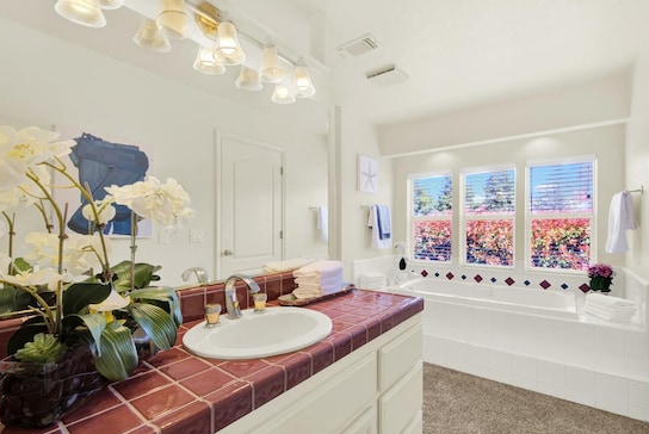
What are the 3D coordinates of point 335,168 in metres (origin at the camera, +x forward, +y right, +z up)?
(2.32, 0.08, 0.35)

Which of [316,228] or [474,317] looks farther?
[474,317]

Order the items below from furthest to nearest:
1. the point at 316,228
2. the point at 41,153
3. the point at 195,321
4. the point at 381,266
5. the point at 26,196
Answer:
the point at 381,266 → the point at 316,228 → the point at 195,321 → the point at 26,196 → the point at 41,153

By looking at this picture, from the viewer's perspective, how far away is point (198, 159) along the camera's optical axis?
1300 millimetres

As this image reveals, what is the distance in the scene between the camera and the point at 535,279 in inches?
131

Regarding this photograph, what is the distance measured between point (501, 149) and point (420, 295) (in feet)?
6.19

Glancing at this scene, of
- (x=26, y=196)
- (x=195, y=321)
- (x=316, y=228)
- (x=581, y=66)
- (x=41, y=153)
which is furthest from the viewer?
(x=581, y=66)

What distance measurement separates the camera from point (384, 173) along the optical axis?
3780 mm

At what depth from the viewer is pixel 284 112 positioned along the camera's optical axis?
5.93 feet

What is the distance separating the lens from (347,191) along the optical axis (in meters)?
2.69

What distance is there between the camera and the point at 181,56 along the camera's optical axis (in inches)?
52.9

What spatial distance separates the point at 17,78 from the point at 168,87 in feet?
1.50

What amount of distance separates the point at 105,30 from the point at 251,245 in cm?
101

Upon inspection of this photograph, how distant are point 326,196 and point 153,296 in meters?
1.41

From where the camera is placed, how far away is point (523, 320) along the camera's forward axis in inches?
98.7

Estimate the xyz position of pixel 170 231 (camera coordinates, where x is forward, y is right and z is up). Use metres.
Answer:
(1.22, -0.62, -0.06)

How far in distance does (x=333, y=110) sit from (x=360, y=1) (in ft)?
2.35

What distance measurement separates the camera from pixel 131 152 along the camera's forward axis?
3.63 ft

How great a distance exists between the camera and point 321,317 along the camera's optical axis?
48.9 inches

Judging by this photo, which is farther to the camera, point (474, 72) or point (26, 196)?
point (474, 72)

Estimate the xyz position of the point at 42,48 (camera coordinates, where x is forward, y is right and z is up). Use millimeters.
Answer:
(936, -861, 512)

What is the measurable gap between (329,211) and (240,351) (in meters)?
1.42

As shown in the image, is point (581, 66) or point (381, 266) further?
point (381, 266)
